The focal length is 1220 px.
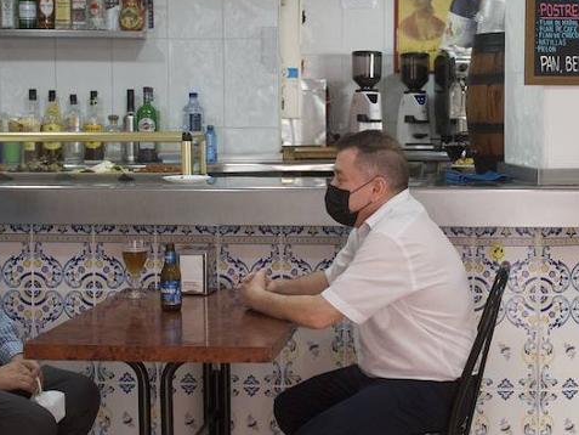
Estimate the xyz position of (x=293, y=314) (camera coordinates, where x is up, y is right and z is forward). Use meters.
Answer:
(-0.25, 0.01, 3.21)

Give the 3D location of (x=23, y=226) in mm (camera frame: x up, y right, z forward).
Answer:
(-29, -861, 4028)

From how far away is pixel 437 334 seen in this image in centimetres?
333

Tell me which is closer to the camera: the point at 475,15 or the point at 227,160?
the point at 227,160

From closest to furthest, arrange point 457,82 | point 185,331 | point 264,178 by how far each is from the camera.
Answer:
point 185,331 → point 264,178 → point 457,82

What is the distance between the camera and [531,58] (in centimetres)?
406

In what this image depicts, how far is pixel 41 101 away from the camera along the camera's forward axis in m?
6.54

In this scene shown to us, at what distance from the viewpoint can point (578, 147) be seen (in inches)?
160

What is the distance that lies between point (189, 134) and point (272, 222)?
0.86 m

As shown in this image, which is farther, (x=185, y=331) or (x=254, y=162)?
(x=254, y=162)

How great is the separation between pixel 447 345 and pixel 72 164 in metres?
3.24

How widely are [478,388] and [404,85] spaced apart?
4959 mm

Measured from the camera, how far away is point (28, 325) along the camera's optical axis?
4128mm

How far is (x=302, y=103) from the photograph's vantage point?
26.8ft

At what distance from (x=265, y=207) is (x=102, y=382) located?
0.86 m

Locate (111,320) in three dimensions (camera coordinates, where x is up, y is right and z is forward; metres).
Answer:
(-0.28, -0.48, 3.33)

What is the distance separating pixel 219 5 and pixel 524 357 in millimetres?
3183

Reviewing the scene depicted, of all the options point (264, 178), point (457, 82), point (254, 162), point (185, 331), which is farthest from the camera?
point (457, 82)

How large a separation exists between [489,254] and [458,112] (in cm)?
402

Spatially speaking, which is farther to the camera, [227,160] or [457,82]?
[457,82]

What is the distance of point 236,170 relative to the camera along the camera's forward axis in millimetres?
6149

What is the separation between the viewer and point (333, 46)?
836 cm

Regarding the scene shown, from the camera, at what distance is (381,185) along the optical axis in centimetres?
335
